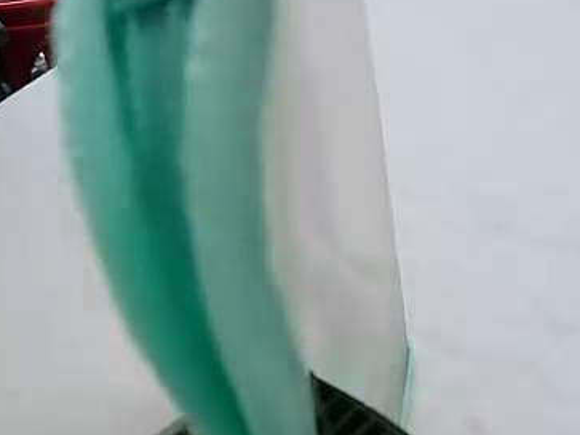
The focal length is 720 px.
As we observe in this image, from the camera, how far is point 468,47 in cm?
37.5

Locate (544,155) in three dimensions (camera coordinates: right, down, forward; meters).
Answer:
(0.112, -0.027, 0.317)

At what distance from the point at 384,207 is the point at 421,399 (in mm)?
89

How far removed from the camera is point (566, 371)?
25.0 cm

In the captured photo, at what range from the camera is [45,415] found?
0.923ft

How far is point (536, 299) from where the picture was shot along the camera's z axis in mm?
271

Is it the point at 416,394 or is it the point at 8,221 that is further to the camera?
the point at 8,221

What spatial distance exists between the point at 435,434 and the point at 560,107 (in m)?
0.171

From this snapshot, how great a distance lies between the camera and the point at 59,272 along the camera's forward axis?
329 millimetres

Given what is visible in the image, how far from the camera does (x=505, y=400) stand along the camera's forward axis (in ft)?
0.812

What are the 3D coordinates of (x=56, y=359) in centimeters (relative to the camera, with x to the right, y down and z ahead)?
(-9.6, 5.8, 29.8)

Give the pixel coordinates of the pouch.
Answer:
(221, 197)

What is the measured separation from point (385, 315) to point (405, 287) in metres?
0.028

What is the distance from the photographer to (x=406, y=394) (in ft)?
0.833

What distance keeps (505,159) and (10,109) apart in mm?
277

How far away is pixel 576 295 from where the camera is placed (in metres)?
0.270
